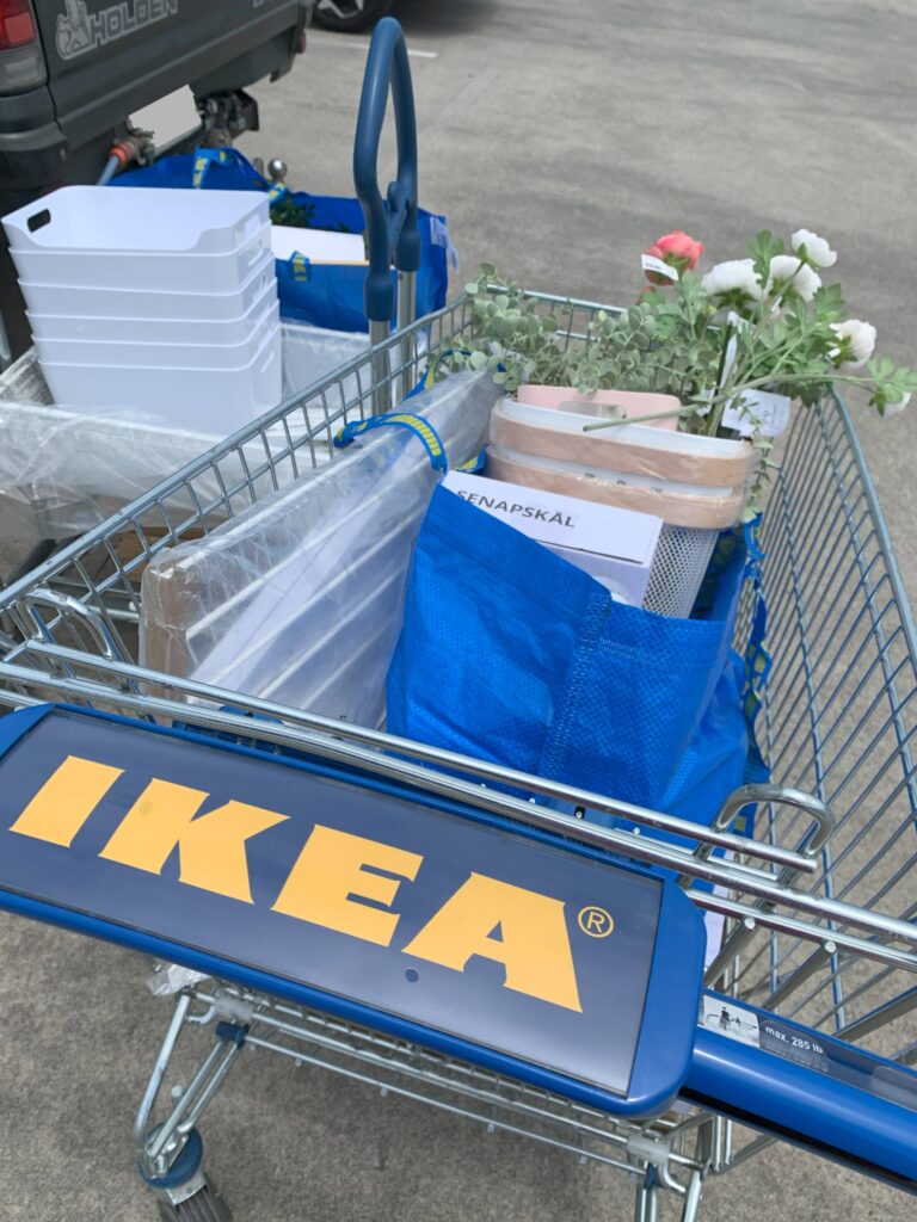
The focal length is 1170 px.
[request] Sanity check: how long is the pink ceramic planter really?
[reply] approximately 6.8 inches
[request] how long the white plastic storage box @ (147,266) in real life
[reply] approximately 13.3 inches
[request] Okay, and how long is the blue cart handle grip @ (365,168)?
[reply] approximately 13.3 inches
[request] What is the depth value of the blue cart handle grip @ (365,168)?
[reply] approximately 48.0 inches
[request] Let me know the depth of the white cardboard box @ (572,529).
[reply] approximately 45.3 inches
